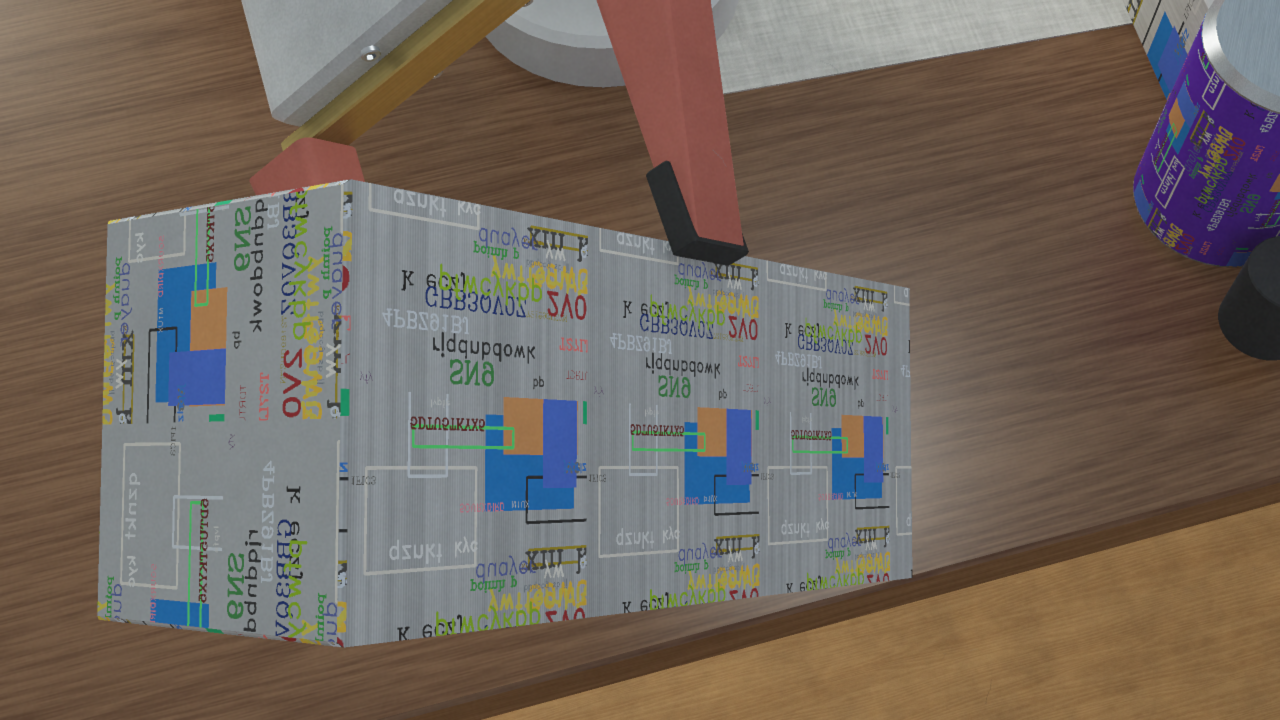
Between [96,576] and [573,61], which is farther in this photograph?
[573,61]

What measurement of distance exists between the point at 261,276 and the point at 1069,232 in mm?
494

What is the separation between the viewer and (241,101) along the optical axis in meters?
0.721

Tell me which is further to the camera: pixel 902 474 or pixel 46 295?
pixel 46 295

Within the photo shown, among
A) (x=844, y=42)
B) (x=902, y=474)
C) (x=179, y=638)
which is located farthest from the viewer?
(x=844, y=42)

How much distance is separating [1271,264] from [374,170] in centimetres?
39.4

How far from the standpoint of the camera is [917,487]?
614 millimetres

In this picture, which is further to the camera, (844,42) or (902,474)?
(844,42)

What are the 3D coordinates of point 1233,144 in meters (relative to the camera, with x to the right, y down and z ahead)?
(0.236, -0.086, 0.599)

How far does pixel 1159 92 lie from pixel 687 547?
0.496 meters

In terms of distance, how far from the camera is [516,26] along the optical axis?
700 millimetres

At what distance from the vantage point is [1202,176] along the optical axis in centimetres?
62.3

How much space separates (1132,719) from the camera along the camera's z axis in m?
1.317

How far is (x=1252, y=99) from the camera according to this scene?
0.578 metres

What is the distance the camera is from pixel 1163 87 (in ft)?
2.340

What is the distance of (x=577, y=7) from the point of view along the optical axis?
70.0 cm

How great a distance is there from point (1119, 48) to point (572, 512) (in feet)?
1.768

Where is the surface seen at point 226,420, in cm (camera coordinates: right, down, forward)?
(-7.2, 1.0, 26.1)

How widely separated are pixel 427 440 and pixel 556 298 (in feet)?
0.140

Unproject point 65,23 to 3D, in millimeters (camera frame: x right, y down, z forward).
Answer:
(-285, -167, 748)

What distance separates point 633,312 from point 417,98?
44.6 cm

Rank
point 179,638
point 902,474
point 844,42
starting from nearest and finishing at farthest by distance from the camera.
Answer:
point 902,474
point 179,638
point 844,42

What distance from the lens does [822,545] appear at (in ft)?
1.168
